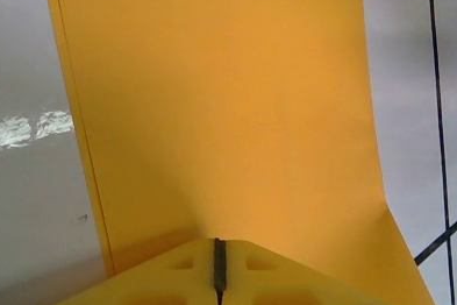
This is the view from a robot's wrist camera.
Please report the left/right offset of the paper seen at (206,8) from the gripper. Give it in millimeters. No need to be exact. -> Left 3 mm
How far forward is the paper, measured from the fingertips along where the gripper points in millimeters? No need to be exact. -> 29 mm
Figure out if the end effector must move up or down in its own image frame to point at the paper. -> Up
